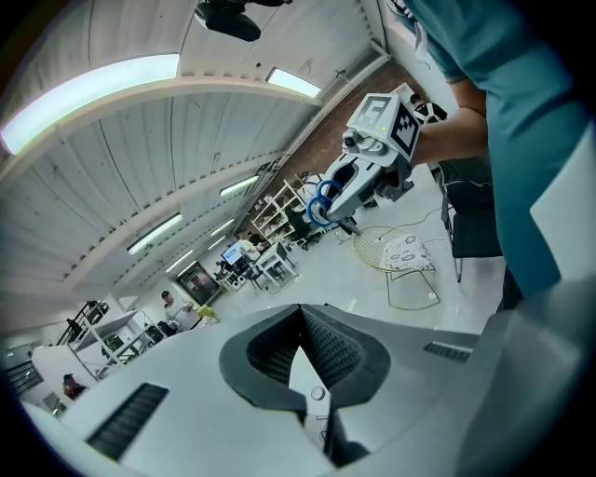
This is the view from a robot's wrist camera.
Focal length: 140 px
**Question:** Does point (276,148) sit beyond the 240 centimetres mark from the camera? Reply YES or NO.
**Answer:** YES

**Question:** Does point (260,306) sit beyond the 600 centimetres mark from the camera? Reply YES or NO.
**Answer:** NO

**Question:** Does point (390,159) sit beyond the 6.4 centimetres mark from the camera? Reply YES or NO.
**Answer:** YES

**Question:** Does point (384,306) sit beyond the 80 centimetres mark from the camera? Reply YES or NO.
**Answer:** YES

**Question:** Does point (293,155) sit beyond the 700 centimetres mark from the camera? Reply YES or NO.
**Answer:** NO

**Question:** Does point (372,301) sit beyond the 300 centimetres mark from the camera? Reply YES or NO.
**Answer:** NO

